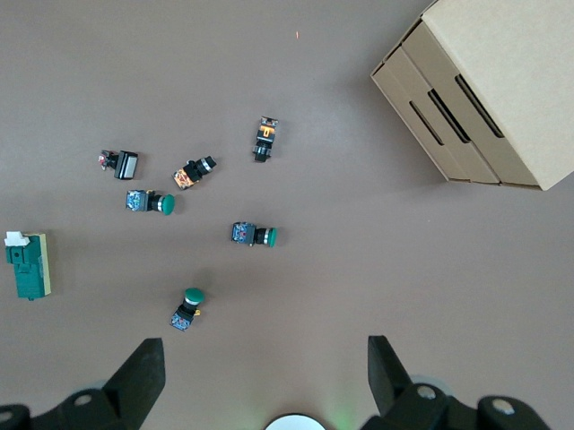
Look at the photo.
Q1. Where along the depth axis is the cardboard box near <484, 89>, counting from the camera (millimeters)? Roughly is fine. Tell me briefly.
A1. 375 mm from the camera.

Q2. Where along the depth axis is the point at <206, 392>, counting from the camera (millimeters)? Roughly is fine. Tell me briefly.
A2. 708 mm from the camera.

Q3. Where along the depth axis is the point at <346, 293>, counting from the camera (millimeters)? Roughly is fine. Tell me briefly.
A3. 675 mm from the camera.

